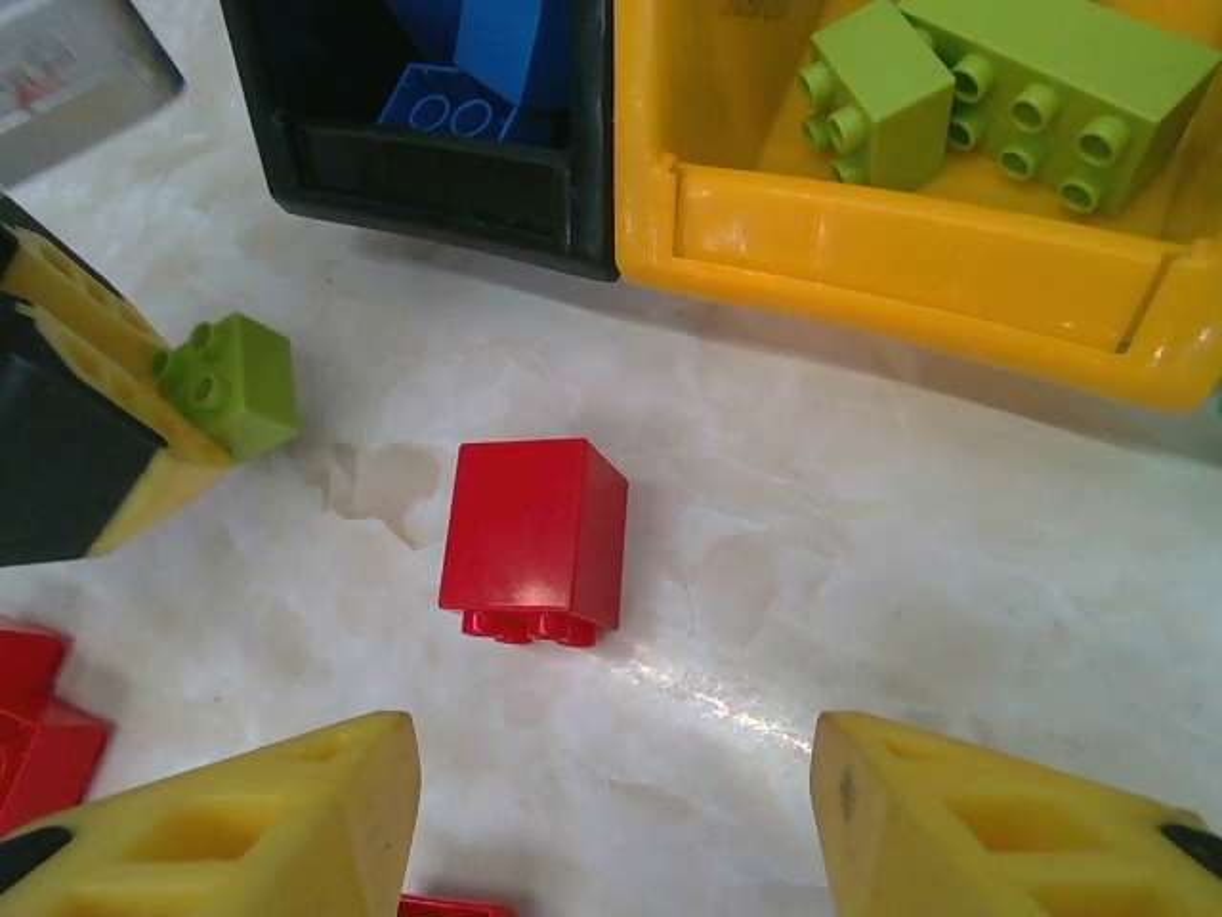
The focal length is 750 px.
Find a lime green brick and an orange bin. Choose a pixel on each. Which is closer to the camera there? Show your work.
Lime green brick: at (881, 90), depth ~ 16.5 cm
Orange bin: at (974, 266), depth ~ 14.0 cm
Comparison: 14.0 < 16.5
Closer to the camera: orange bin
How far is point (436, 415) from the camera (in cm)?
21.9
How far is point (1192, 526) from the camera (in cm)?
15.1
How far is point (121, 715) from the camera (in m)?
0.220
